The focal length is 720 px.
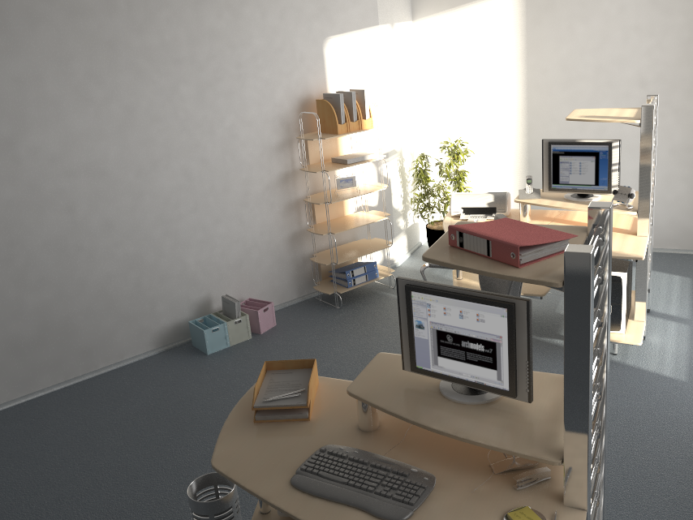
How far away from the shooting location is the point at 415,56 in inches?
266

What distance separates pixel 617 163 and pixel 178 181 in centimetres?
303

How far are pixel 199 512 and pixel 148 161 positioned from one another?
2731 mm

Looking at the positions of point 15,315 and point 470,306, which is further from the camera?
point 15,315

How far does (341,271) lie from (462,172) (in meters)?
1.51

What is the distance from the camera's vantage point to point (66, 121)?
462cm

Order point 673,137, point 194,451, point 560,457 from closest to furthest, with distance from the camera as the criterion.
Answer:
point 560,457, point 194,451, point 673,137

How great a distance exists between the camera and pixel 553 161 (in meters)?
4.93

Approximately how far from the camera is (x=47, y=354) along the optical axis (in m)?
4.86

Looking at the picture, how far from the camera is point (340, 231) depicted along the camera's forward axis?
5643mm

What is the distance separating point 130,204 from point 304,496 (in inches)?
124

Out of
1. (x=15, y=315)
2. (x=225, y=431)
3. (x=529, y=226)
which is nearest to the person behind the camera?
(x=529, y=226)

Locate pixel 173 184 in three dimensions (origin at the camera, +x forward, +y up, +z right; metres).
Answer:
(5.15, 0.54, -1.24)

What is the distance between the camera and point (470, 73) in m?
6.58

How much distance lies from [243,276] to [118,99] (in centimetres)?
165

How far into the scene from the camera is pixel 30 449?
13.9 ft

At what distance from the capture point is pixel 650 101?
4.73m

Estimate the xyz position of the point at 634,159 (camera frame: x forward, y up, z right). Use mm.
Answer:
(6212, 876, 2512)

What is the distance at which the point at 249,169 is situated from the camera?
18.1 ft

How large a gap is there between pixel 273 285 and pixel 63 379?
1.72m

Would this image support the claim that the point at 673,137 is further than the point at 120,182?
Yes

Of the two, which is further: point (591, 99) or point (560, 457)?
point (591, 99)

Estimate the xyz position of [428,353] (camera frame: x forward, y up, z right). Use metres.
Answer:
(2.63, -0.34, 0.30)
